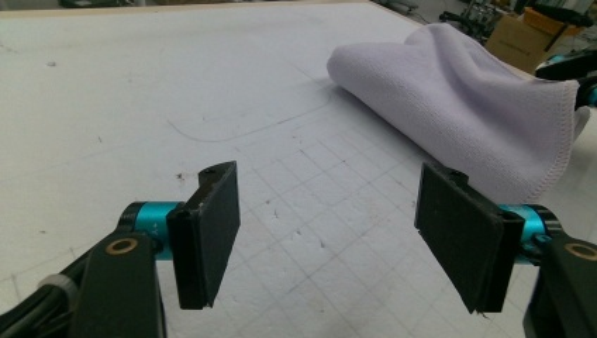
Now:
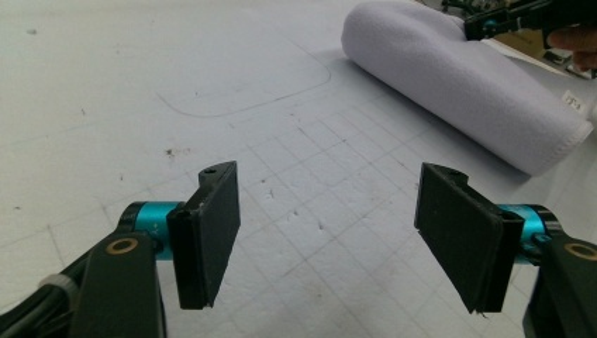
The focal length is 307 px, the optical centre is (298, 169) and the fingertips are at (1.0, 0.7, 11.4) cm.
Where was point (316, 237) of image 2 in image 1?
[318, 255]
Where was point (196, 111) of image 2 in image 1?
[204, 136]
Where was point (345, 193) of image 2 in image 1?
[345, 212]
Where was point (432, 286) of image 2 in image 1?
[429, 301]
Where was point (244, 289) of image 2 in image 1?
[251, 305]
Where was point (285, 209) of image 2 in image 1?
[288, 228]
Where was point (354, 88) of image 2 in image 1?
[352, 109]
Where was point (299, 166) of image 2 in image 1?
[301, 187]
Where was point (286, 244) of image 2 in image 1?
[290, 262]
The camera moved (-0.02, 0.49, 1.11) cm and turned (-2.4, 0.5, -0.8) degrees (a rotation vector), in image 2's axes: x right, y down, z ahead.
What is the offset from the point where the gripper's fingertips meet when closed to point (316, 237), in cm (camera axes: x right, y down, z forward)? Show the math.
Same point in image 1: (318, 255)
Lens distortion: small
Corrected for the turn = (318, 255) rotated by (2.4, -0.5, 0.8) degrees = (314, 241)
Shift in y = 241 - 237 = 4 px, too small to triangulate
Depth by eye ≈ 14.8 cm
Right of the camera = (x - centre x) · depth / focal length = (316 - 298) · 14.8 / 307 = 0.9 cm
Down from the camera = (y - centre y) · depth / focal length = (237 - 169) · 14.8 / 307 = 3.3 cm
Offset = (right, down, depth) - fingertips = (0.9, 3.3, 14.8) - (1.0, 0.7, 11.4) = (-0.1, 2.6, 3.4) cm
Is that point where the fingertips would close? no
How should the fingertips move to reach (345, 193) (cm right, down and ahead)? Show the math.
Same point in image 1: (345, 212)
Lens distortion: small
Corrected for the turn = (345, 212) rotated by (2.4, -0.5, 0.8) degrees = (342, 200)
Shift in y = 200 - 193 = 7 px, too small to triangulate
Depth by eye ≈ 17.2 cm
Right of the camera = (x - centre x) · depth / focal length = (345 - 298) · 17.2 / 307 = 2.6 cm
Down from the camera = (y - centre y) · depth / focal length = (193 - 169) · 17.2 / 307 = 1.3 cm
Offset = (right, down, depth) - fingertips = (2.6, 1.3, 17.2) - (1.0, 0.7, 11.4) = (1.6, 0.6, 5.8) cm
Is that point where the fingertips would close? no
